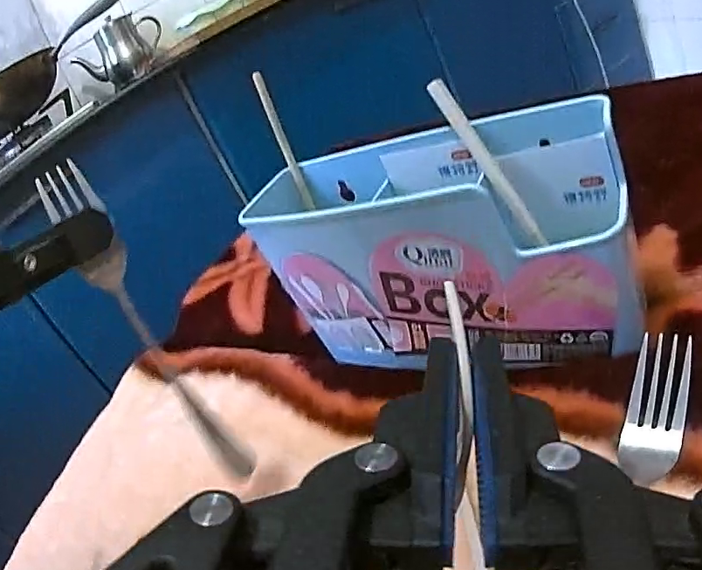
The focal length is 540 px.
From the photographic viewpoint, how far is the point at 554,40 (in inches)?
43.47

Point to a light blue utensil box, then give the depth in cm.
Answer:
(449, 249), 22.2 cm

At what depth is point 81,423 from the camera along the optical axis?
2.649ft

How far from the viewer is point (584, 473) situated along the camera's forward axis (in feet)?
0.239

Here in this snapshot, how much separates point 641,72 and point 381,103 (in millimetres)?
929

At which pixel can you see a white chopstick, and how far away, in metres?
(496, 173), 0.243 metres

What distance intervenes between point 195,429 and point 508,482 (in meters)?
0.294

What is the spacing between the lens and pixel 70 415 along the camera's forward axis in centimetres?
79.4

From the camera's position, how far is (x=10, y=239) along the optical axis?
68.3 cm

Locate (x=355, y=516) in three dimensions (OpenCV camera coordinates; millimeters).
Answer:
(-1, 33, 73)

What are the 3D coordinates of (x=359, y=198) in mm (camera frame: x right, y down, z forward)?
(4, -50, 308)

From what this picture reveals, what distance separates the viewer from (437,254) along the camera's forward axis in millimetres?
227

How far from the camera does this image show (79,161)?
0.710 meters

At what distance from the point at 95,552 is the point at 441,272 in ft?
0.918

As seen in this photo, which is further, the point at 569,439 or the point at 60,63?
the point at 60,63

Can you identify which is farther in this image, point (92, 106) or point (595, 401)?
point (92, 106)

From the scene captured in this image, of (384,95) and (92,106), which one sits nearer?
(92,106)

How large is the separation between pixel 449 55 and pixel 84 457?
93.2cm

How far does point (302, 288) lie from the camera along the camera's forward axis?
0.955ft
